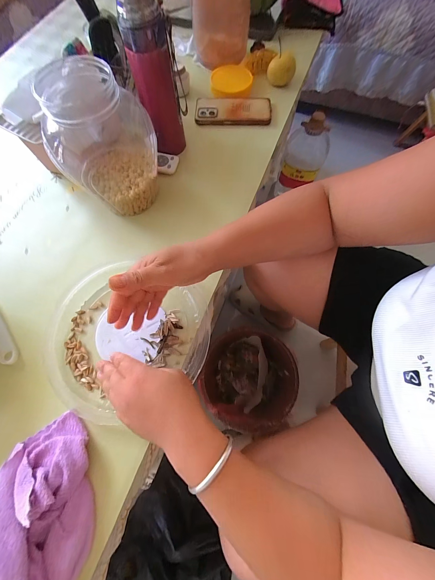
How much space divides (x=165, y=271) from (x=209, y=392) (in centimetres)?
51.0

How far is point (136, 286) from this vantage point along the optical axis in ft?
0.792

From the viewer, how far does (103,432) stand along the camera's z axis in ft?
0.996

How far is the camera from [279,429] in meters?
0.500

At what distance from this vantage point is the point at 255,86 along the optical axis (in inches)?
19.92

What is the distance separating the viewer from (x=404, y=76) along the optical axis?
93.3 cm

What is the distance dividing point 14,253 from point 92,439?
1.109ft

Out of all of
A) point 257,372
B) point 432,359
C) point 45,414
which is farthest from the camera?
point 257,372

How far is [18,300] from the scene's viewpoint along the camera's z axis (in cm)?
36.5

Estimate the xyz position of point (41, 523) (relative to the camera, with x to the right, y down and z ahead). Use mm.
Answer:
(-195, 258, 252)

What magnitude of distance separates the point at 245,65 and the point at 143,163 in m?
0.356

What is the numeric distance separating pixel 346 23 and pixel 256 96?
77.7 centimetres

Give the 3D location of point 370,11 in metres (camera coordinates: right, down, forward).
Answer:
(0.563, -1.023, 0.839)

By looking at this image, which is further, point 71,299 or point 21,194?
point 21,194

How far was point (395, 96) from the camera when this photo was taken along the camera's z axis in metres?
0.996

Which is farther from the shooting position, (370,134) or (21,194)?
(370,134)

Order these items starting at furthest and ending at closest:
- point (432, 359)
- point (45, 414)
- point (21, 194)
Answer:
point (21, 194), point (45, 414), point (432, 359)

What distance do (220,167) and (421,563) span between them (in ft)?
1.908

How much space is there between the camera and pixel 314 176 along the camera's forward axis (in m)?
0.864

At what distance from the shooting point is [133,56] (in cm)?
32.4

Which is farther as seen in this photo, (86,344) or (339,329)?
(339,329)

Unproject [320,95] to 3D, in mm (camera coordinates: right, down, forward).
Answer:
(469, -885, 1039)

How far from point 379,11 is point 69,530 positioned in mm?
1608
